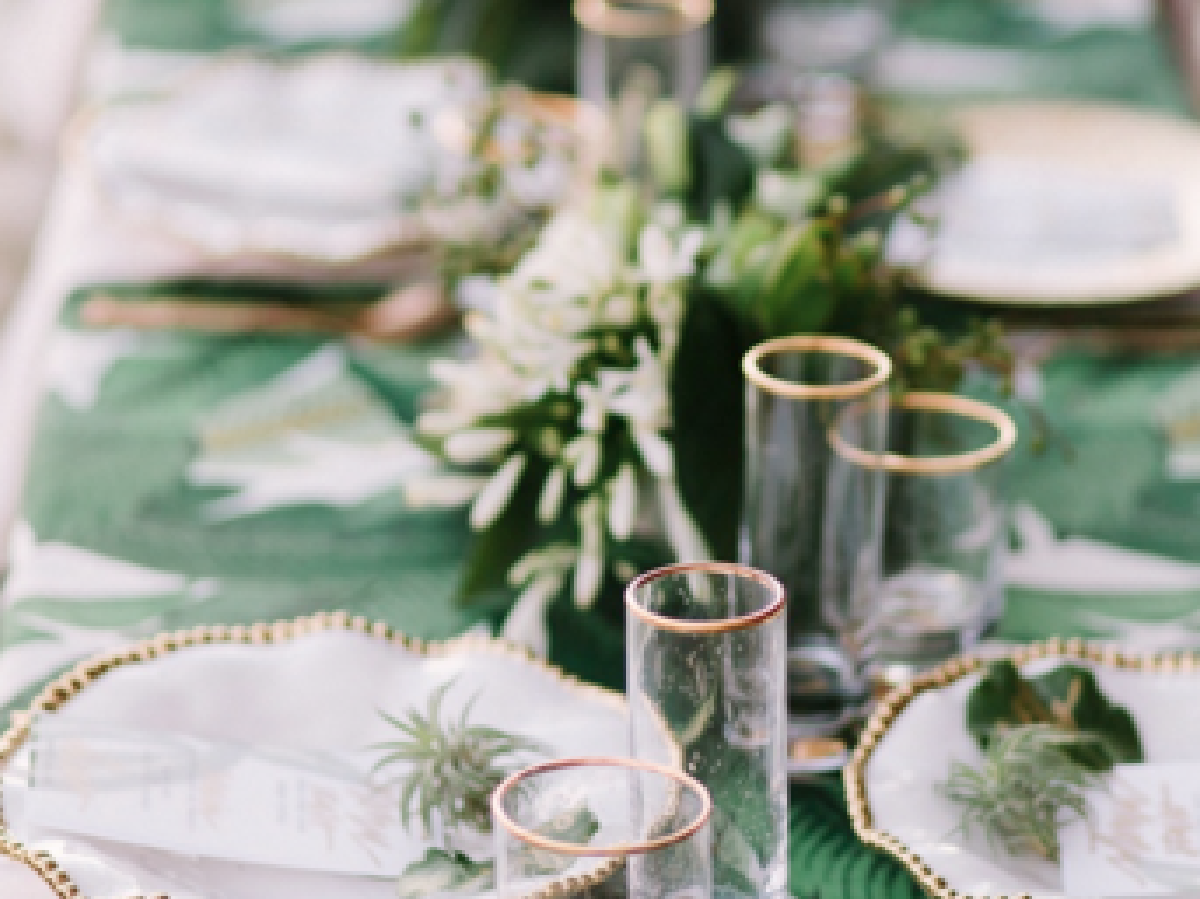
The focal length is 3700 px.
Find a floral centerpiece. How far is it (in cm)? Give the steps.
Location: (659, 351)
Endpoints: (470, 568), (883, 134)
Span in the image = √((883 - 470)² + (568 - 134)²) = 599 px
True span ≈ 29.6 cm
Distance = focal length · true span / span in the image = 3700 · 29.6 / 599 = 182.8 cm
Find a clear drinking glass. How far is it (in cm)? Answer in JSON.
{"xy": [725, 750], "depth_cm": 156.0}
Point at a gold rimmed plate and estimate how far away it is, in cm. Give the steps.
Location: (281, 155)
Endpoints: (89, 173), (484, 99)
Span in the image = √((484 - 89)² + (173 - 99)²) = 402 px
True span ≈ 25.2 cm
Distance = focal length · true span / span in the image = 3700 · 25.2 / 402 = 231.9 cm
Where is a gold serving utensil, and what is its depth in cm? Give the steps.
Location: (281, 313)
Endpoints: (82, 313), (453, 316)
Span in the image = √((453 - 82)² + (316 - 313)²) = 371 px
True span ≈ 21.9 cm
Distance = focal length · true span / span in the image = 3700 · 21.9 / 371 = 218.4 cm
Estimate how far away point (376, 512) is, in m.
1.979
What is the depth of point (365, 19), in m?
2.637
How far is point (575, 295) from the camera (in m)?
1.818
